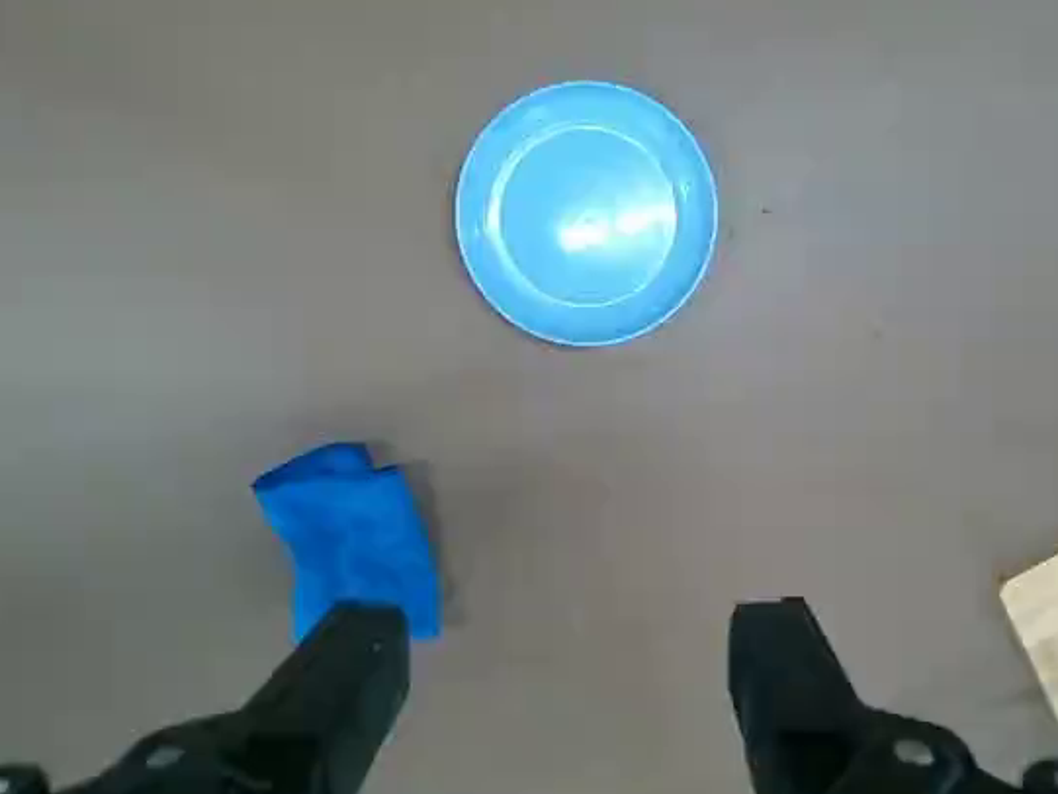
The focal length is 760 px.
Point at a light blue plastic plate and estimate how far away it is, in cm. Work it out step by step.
Location: (587, 188)
Endpoints: (586, 83), (586, 345)
Size in the image = 345 - 83 = 262 px
Real size ≈ 19.7 cm
Distance from the camera = focal length · real size / size in the image = 760 · 19.7 / 262 = 57.1 cm
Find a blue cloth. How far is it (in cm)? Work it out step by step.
Location: (345, 515)
Endpoints: (295, 565), (425, 528)
Size in the image = √((425 - 295)² + (565 - 528)²) = 135 px
Real size ≈ 10.1 cm
Distance from the camera = focal length · real size / size in the image = 760 · 10.1 / 135 = 56.9 cm
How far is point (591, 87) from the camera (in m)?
0.56
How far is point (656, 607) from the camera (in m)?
0.63
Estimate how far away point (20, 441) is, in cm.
59.1
